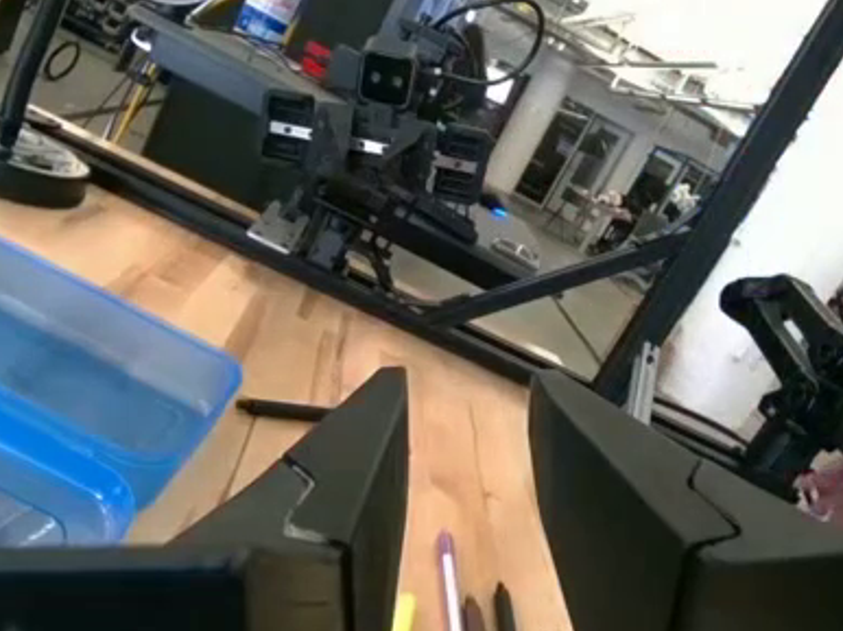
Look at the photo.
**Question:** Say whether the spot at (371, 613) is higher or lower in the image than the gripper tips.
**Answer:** lower

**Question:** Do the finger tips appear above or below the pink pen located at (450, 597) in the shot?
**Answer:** above

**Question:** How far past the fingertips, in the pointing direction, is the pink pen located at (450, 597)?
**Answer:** 17.7 cm

